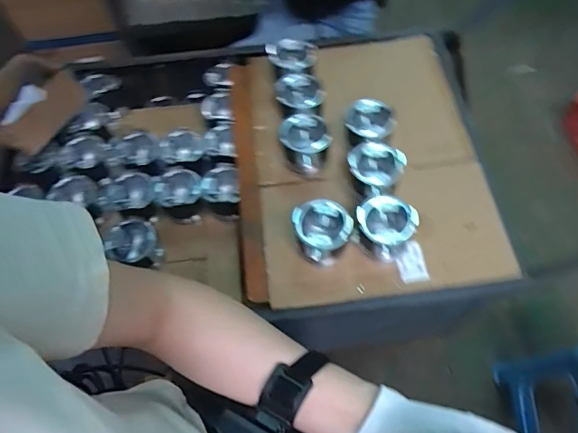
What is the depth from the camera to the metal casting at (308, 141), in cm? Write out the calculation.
Edges: (304, 113), (304, 175)
Real span across the line of sight ≈ 13.4 cm
Span in pixels = 175 − 113 = 62 px
Focal length ≈ 420 px
Depth = focal length × real span ÷ span in pixels = 420 × 13.4 ÷ 62 = 90.8 cm
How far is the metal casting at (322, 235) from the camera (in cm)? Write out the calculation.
Edges: (323, 198), (323, 265)
Real span across the line of sight ≈ 12.4 cm
Span in pixels = 265 − 198 = 67 px
Depth = focal length × real span ÷ span in pixels = 420 × 12.4 ÷ 67 = 77.7 cm
